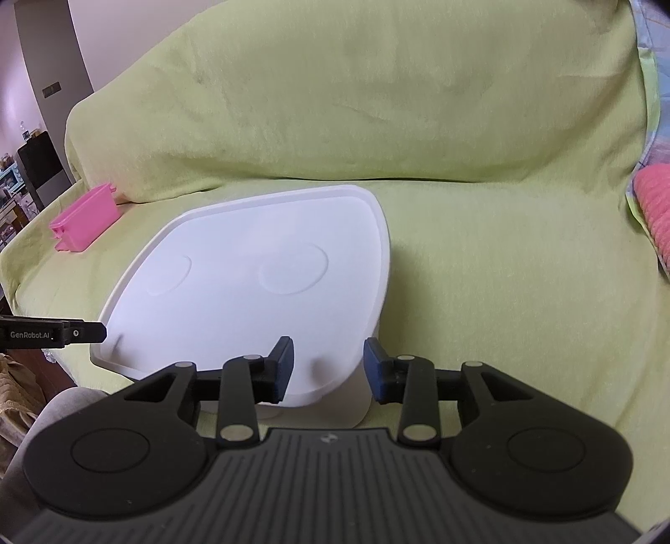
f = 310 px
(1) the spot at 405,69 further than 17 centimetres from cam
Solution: yes
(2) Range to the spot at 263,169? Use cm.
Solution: 69.7 centimetres
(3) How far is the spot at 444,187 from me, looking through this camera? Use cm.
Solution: 51.4 centimetres
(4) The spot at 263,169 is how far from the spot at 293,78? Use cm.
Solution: 24.8 centimetres
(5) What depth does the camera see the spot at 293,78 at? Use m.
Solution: 0.498 metres
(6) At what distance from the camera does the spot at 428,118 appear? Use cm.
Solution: 45.8 centimetres
